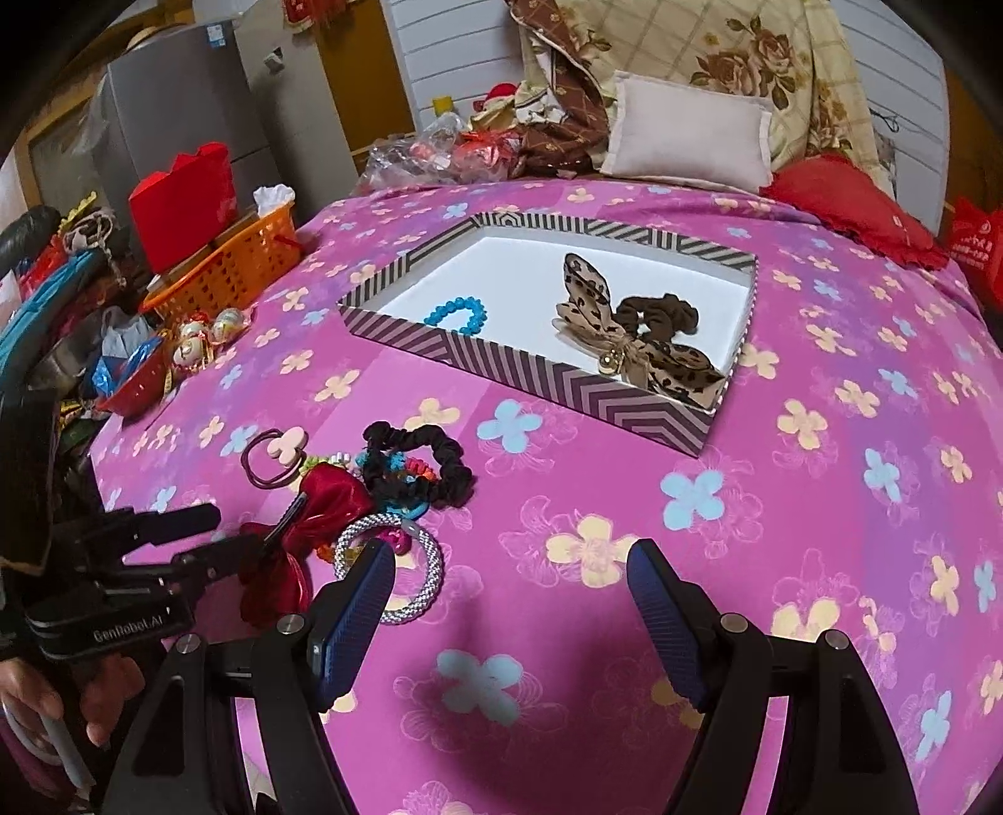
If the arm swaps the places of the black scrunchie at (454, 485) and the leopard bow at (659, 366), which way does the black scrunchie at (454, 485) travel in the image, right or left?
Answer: right
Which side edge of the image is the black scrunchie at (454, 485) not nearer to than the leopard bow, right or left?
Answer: right
